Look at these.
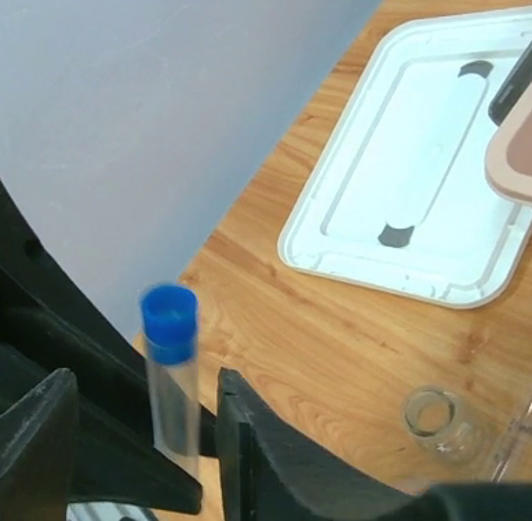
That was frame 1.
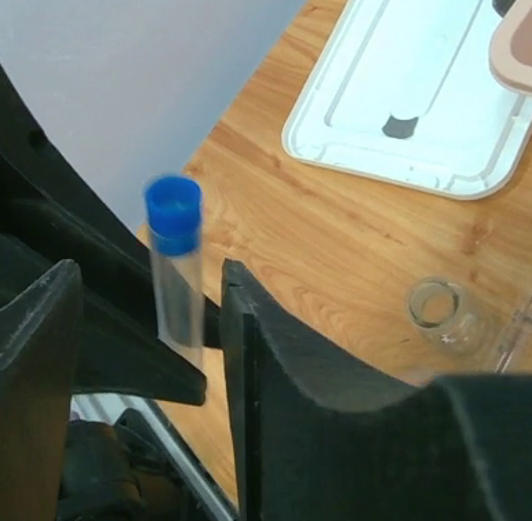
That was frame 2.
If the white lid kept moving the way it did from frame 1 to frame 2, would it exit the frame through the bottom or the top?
The top
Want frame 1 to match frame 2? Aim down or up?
Down
